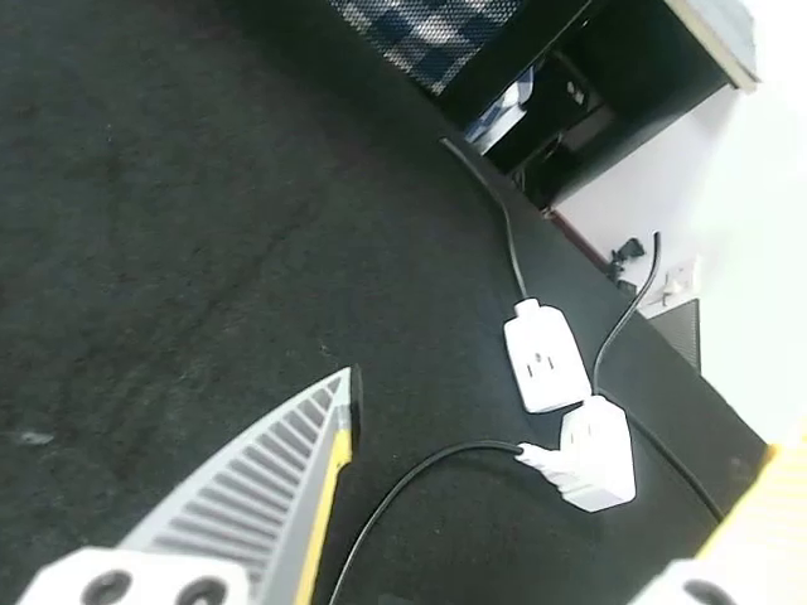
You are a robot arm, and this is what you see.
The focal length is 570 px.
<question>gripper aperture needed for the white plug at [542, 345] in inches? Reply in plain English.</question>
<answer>Edge to edge, the white plug at [542, 345] spans 1.3 inches.</answer>
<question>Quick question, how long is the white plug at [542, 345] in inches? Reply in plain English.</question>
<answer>The estimate for the length of the white plug at [542, 345] is 2.3 inches.</answer>
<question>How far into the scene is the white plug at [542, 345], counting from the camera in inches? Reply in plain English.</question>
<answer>The photo places the white plug at [542, 345] at a depth of 11.3 inches.</answer>
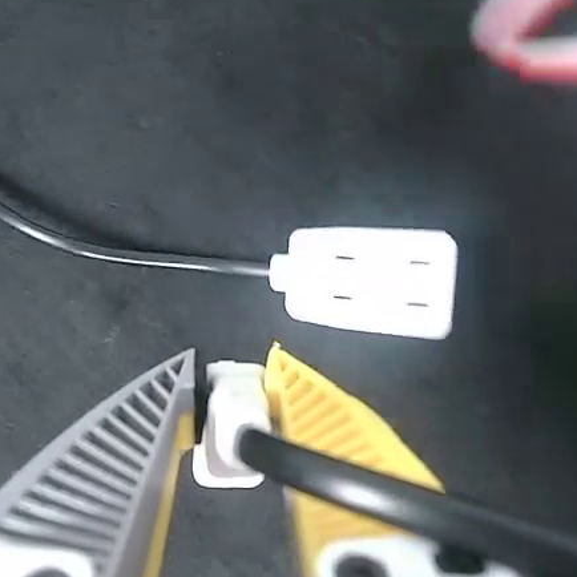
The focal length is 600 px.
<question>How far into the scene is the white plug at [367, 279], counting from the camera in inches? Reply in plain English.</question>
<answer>The photo places the white plug at [367, 279] at a depth of 7.0 inches.</answer>
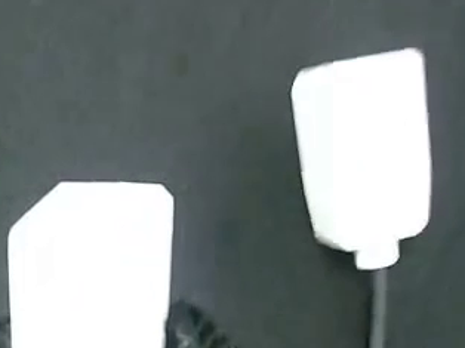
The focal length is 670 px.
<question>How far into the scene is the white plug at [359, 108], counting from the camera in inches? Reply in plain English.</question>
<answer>The photo places the white plug at [359, 108] at a depth of 6.9 inches.</answer>
